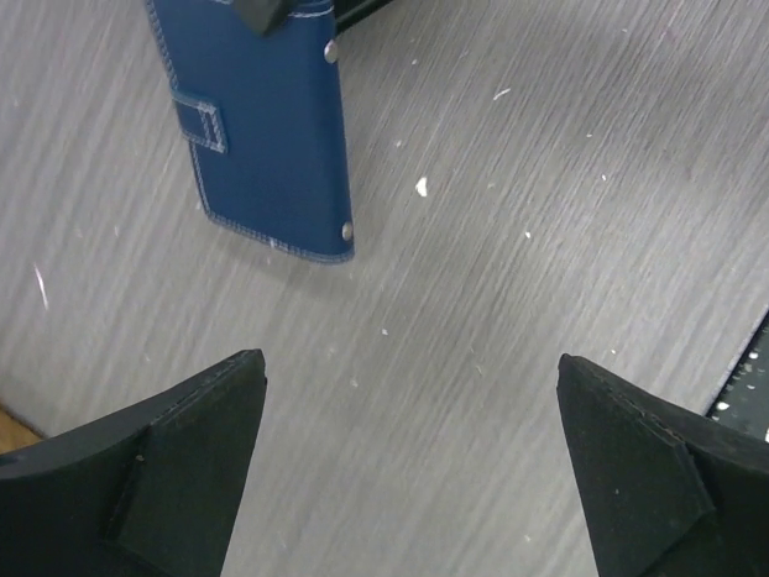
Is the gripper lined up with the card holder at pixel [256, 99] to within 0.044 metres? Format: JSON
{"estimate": false}
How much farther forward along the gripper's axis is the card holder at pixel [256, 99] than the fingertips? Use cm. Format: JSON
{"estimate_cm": 9.6}
